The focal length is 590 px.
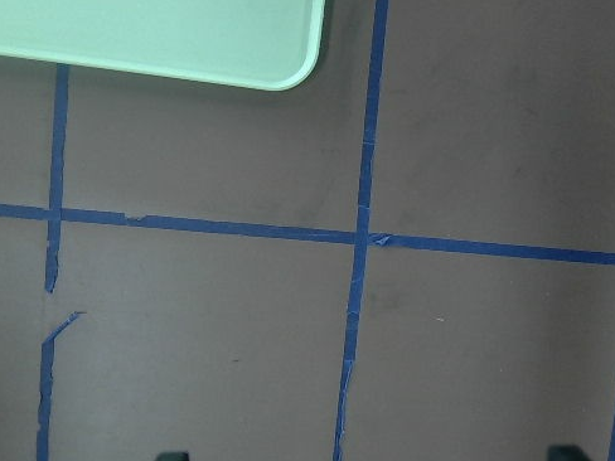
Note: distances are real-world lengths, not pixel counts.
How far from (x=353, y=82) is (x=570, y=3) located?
183 millimetres

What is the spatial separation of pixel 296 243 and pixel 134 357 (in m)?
0.160

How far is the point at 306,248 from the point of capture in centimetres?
47.0

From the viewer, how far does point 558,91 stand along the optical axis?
467mm

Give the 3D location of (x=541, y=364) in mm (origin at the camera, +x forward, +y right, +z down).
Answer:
(481, 195, 112)

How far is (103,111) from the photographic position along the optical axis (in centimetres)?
46.0

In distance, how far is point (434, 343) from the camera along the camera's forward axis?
477 millimetres

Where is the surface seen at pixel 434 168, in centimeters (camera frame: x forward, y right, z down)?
(46.9, 10.1, -5.0)

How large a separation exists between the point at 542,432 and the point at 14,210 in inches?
18.38

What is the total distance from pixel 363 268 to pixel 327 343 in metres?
0.068

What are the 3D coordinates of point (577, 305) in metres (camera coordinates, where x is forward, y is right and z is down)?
(0.478, 0.224, 0.062)

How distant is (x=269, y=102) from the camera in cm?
46.3

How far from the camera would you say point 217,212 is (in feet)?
1.530

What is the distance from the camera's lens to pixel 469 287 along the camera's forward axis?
0.475 meters

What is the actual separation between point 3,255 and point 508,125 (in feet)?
1.356

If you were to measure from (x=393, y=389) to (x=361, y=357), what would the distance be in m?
0.039

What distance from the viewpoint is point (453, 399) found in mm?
480

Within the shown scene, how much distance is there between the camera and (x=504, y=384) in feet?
1.578
